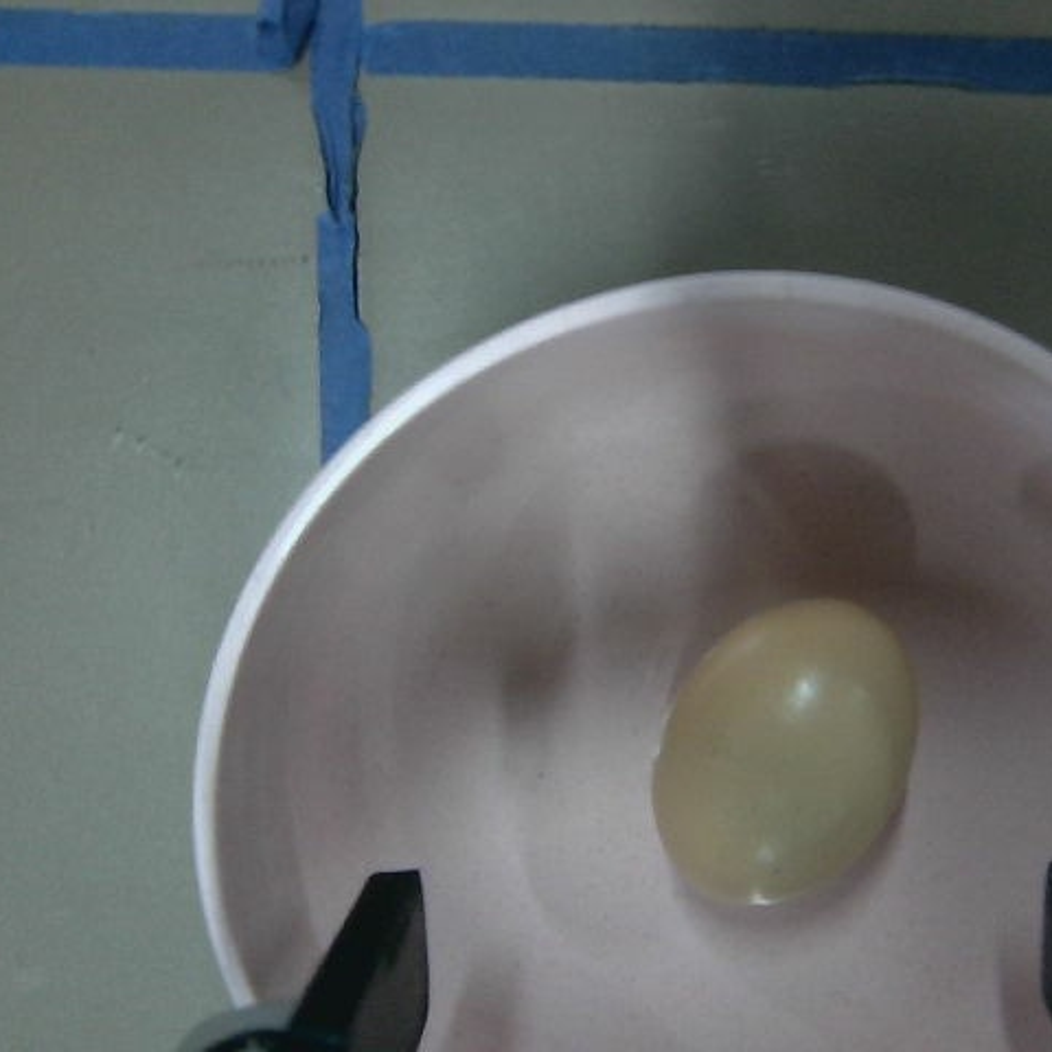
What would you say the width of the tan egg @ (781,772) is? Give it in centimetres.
Approximately 4.4 cm.
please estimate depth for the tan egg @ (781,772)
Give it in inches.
It's 6.8 in away.
